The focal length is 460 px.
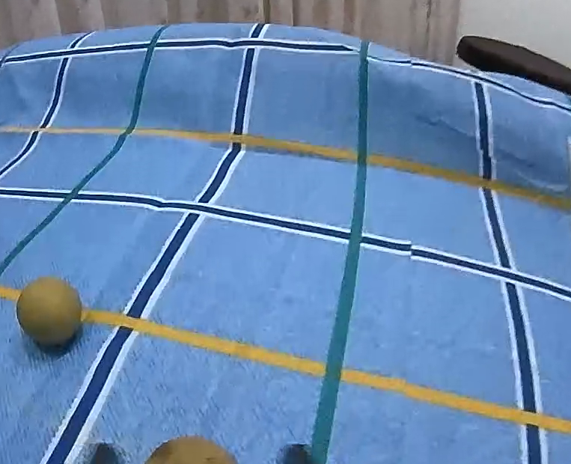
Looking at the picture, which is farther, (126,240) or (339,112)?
(339,112)

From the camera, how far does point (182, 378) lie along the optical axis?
5.71 inches

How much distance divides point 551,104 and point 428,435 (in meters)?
0.246

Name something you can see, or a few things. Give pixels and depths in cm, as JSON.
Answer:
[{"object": "rounder greenish-brown fruit", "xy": [48, 311], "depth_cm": 14.7}, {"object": "bench", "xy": [417, 307], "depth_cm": 18.0}]

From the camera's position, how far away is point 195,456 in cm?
10.1

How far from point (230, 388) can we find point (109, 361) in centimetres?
4.5

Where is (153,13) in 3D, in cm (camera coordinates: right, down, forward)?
(-31.4, -60.5, 110.4)

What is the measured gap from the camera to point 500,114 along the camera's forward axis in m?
0.263

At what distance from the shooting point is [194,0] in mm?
1176

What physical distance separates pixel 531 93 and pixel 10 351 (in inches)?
13.22

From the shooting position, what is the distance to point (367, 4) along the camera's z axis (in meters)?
1.685

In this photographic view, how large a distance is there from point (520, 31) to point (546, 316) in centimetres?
235.7

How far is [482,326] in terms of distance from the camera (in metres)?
0.174

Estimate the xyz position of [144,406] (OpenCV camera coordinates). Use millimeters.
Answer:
(-45, 55, 135)

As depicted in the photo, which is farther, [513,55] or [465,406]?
[513,55]

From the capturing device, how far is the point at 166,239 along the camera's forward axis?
207 mm

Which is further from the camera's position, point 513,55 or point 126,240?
point 513,55

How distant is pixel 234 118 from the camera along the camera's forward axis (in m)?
0.294
